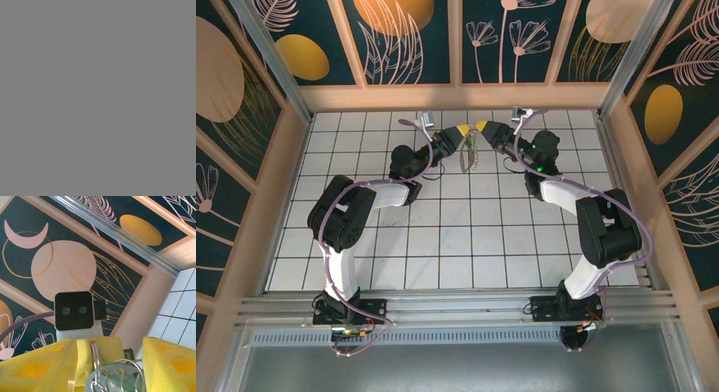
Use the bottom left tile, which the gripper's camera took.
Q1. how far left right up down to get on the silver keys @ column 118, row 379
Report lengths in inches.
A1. 0.2 to the right, 1.2 down

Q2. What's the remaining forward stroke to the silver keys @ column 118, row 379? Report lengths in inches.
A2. 0.2

